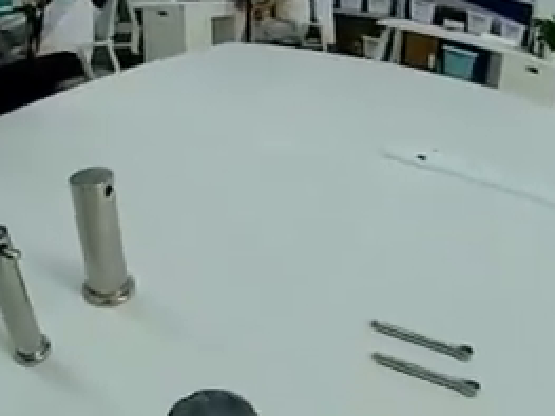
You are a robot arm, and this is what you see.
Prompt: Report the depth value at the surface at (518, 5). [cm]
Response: 400.1 cm

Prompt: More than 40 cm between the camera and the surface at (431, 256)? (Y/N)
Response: N

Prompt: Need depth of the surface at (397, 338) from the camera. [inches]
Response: 7.8 in

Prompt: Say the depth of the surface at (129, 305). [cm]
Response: 20.0 cm

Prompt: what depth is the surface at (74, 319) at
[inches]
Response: 7.3 in

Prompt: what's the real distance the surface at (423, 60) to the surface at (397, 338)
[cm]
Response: 470.0 cm

